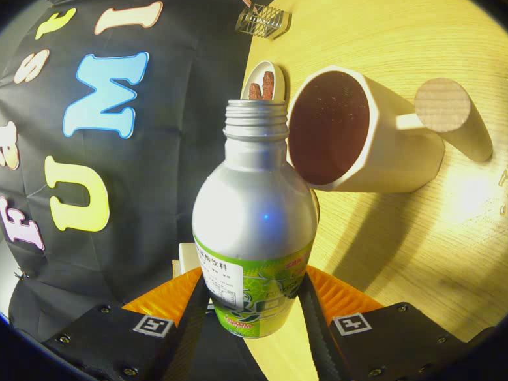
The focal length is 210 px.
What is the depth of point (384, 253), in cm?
18.5
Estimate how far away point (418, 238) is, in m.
0.15
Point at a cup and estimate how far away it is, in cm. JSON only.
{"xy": [340, 147], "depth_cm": 15.2}
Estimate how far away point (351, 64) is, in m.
0.21
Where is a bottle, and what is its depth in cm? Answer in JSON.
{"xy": [255, 214], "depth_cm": 8.4}
